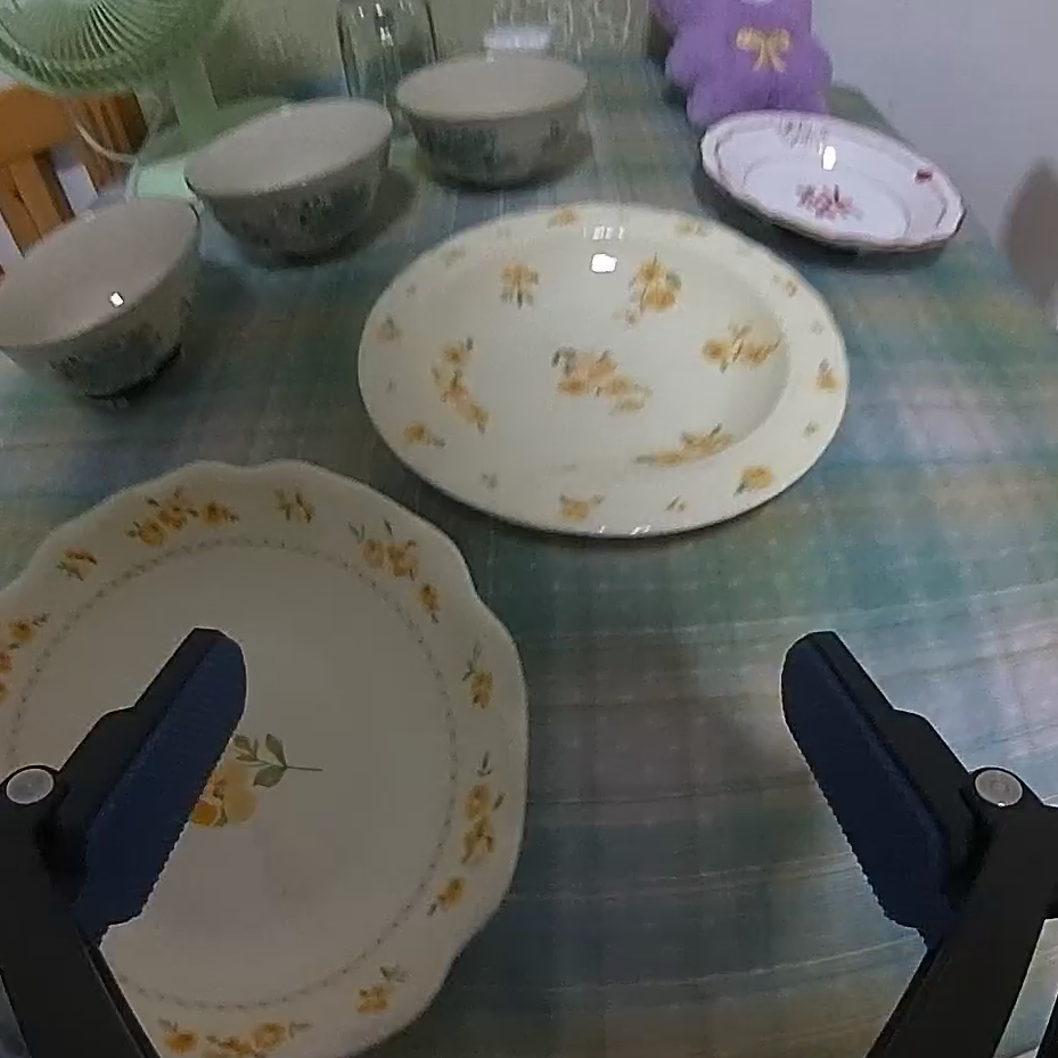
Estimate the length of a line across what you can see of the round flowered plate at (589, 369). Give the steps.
Real span ≈ 20.0 cm
Opposite edges: (359, 363), (846, 377)
Span in pixels = √((846 - 359)² + (377 - 363)²) = 487 px
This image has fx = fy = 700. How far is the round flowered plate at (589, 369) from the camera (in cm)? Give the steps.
Depth = focal length · real span / span in pixels = 700 · 20.0 / 487 = 28.7 cm
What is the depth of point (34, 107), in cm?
55.3
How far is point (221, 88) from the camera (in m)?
0.601
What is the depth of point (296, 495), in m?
0.244
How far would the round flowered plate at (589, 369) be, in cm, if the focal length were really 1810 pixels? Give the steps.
Depth = focal length · real span / span in pixels = 1810 · 20.0 / 487 = 74.3 cm
